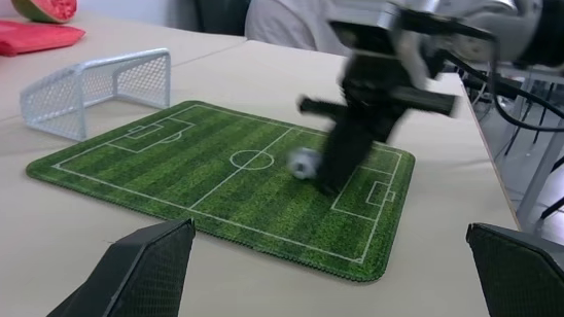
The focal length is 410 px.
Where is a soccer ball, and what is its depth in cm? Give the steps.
Position in the image: (304, 159)
Edges: (288, 164), (319, 164)
Span in pixels = 319 - 288 = 31 px
Physical span ~ 2.2 cm
Depth = focal length * physical span / span in pixels = 410 * 2.2 / 31 = 29.1 cm
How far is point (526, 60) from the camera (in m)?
0.33
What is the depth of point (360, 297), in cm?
19.8
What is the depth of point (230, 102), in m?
0.43
